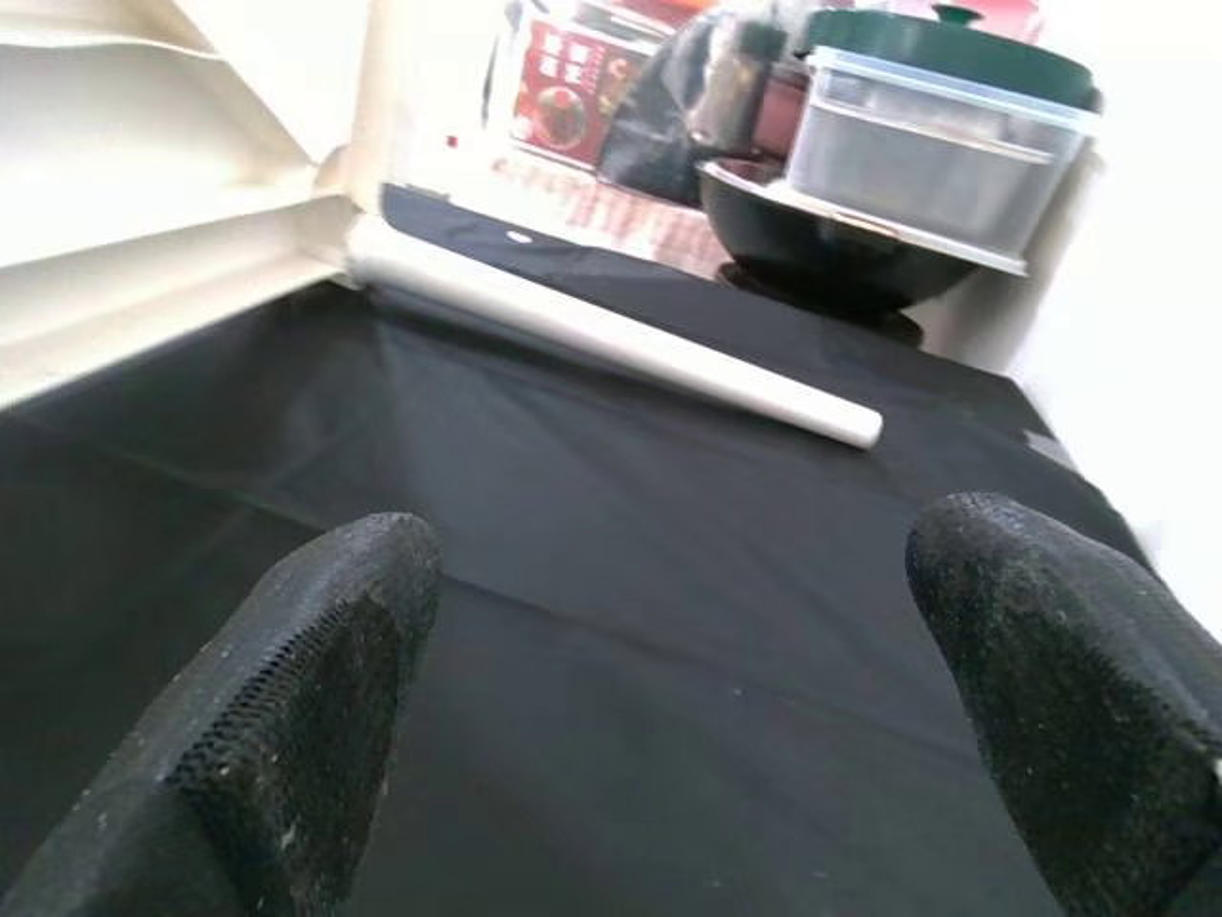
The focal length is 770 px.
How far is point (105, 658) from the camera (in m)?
0.25
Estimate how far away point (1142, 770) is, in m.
0.06
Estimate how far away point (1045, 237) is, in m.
0.75
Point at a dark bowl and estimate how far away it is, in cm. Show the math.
Pixel: (846, 268)
Opposite edges: (702, 192), (919, 300)
Apparent size = √((919 − 702)² + (300 − 192)²) = 242 px
Physical size ≈ 28.2 cm
Distance from the camera = focal length × physical size / apparent size = 770 × 28.2 / 242 = 89.7 cm
